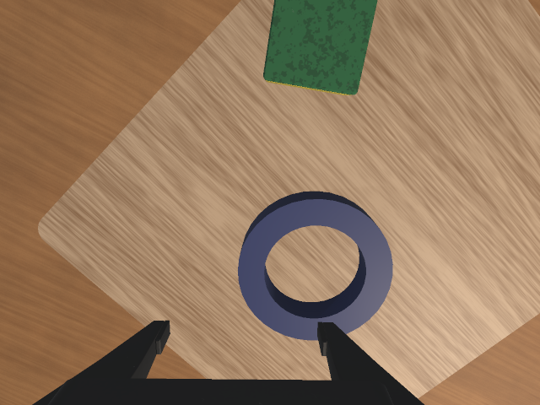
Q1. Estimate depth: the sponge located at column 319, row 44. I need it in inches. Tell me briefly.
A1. Approximately 9.0 in.

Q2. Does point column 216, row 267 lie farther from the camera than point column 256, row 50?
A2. yep

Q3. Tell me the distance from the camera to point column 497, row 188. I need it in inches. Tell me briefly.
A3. 11.1 in.

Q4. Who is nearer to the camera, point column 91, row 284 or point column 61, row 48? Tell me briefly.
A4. Going with point column 61, row 48.

